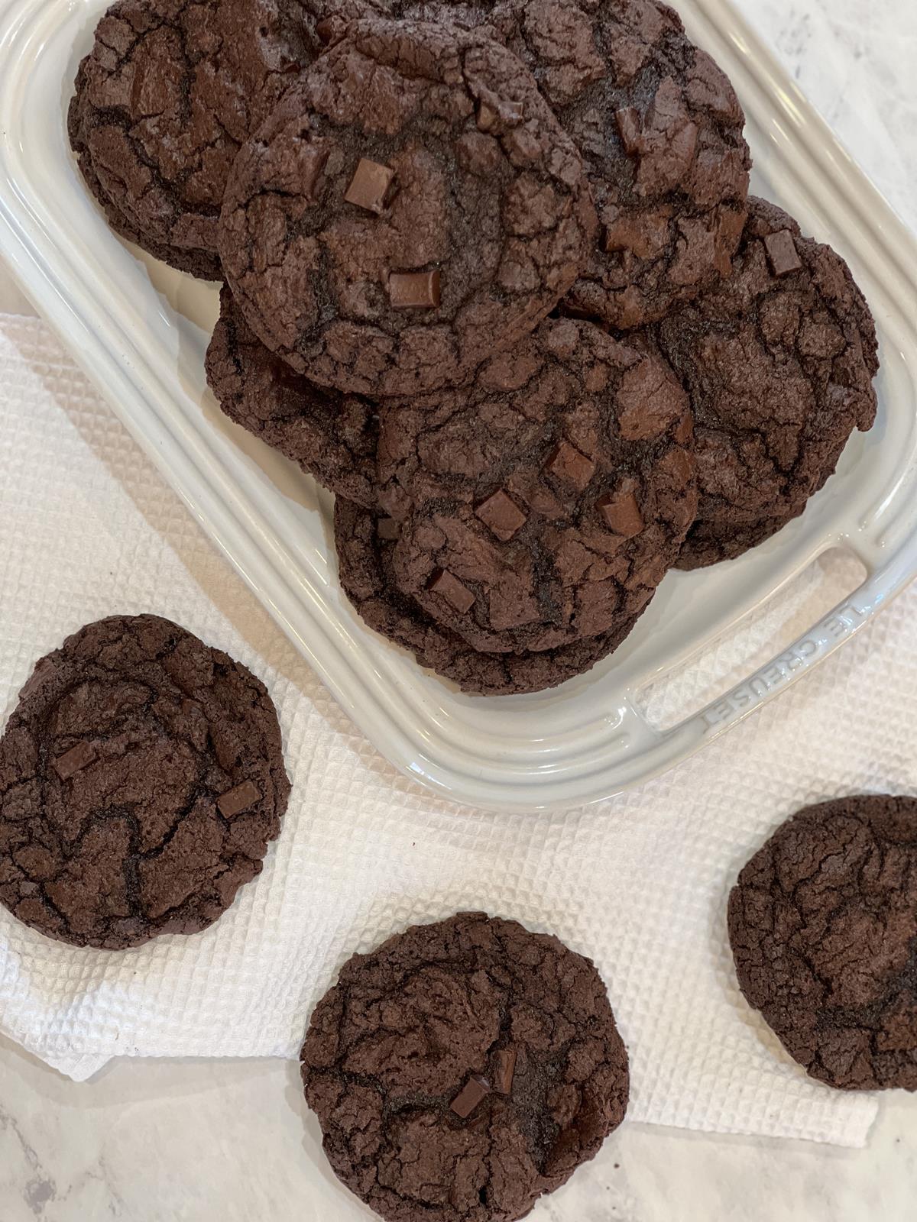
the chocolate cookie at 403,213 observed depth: 12 in.
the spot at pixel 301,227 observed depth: 12 in.
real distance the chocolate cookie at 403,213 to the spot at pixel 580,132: 2 in.
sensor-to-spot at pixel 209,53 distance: 13 in.
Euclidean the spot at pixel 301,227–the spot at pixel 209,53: 2 in.
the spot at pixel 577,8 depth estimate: 13 in.
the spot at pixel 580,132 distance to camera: 13 in.
